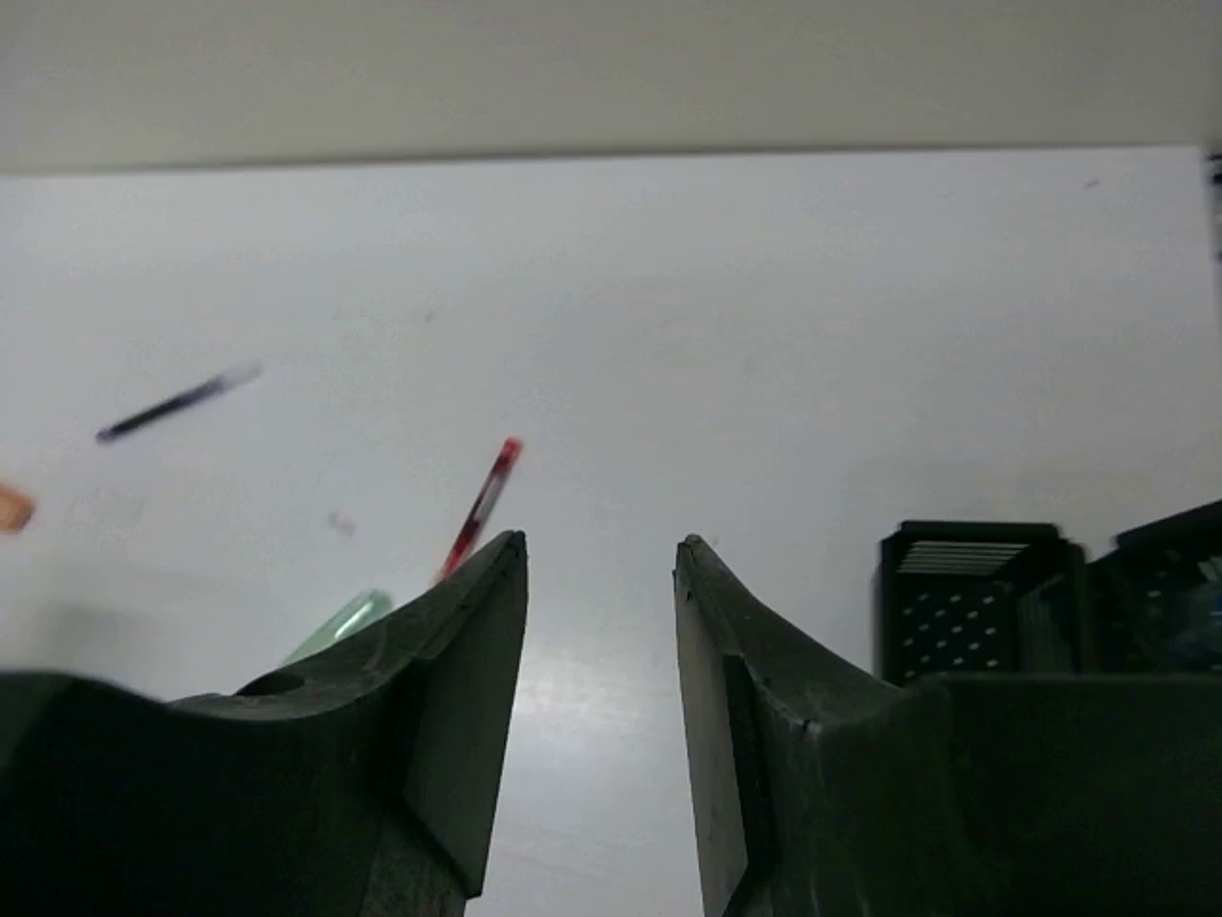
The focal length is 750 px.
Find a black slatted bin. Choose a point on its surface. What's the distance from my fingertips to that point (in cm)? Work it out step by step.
Where the fingertips would meet: pixel (598, 549), depth ≈ 14.9 cm
Black slatted bin: pixel (978, 597), depth ≈ 41.9 cm
Ahead = object depth − fingertip depth = 41.9 − 14.9 = 27.0 cm
Right of the fingertips ≈ 20.3 cm
Down from the fingertips ≈ 6.2 cm
Total distance = √(ahead² + right² + down²) = √(27.0² + 20.3² + 6.2²) = 34.3 cm
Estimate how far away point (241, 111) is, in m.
0.596
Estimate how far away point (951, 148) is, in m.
0.521
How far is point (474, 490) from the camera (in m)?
0.509
